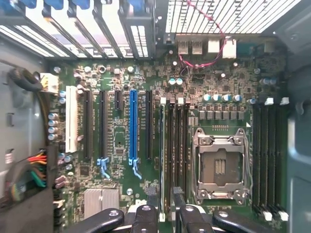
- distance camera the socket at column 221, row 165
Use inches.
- 10.2 in.
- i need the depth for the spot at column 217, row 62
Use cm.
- 25.6 cm.
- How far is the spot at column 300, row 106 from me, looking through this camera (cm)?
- 23.9 cm.
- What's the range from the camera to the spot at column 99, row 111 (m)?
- 0.255 m.
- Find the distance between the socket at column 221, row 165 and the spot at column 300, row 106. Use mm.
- 125 mm.
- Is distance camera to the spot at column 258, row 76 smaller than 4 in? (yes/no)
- No.
